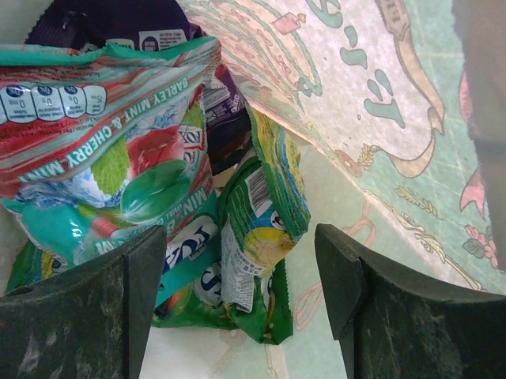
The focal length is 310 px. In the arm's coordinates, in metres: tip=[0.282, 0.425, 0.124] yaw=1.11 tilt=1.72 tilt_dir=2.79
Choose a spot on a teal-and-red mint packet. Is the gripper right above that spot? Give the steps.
Teal-and-red mint packet: pixel (103, 134)
Going straight down, the gripper lands at: (161, 309)
Offset right in the image ≈ -0.072 m
Offset up in the image ≈ 0.020 m
Image right, in the arm's axes = (cos(yaw), sin(yaw)) = (cos(1.11), sin(1.11)) = (0.445, 0.896)
Image up, in the arm's axes = (-sin(yaw), cos(yaw)) = (-0.896, 0.445)
Move = offset right × image right + offset up × image up = -0.072 × (0.445, 0.896) + 0.020 × (-0.896, 0.445) = (-0.050, -0.056) m
New position = tip + move = (0.282, 0.425) + (-0.050, -0.056) = (0.232, 0.369) m
Length of the move = √((-0.050)² + (-0.056)²) = 0.075 m
Lined up (within 0.02 m)? 0.075 ≥ 0.02, so no
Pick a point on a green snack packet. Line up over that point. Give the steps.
Green snack packet: pixel (265, 229)
Going straight down, the gripper lands at: (161, 309)
Offset right in the image ≈ 0.024 m
Offset up in the image ≈ 0.020 m
Image right, in the arm's axes = (cos(yaw), sin(yaw)) = (cos(1.11), sin(1.11)) = (0.445, 0.896)
Image up, in the arm's axes = (-sin(yaw), cos(yaw)) = (-0.896, 0.445)
Move = offset right × image right + offset up × image up = 0.024 × (0.445, 0.896) + 0.020 × (-0.896, 0.445) = (-0.007, 0.030) m
New position = tip + move = (0.282, 0.425) + (-0.007, 0.030) = (0.275, 0.455) m
Length of the move = √((-0.007)² + 0.030²) = 0.031 m
Lined up to begin with (within 0.02 m)? 0.031 ≥ 0.02, so no
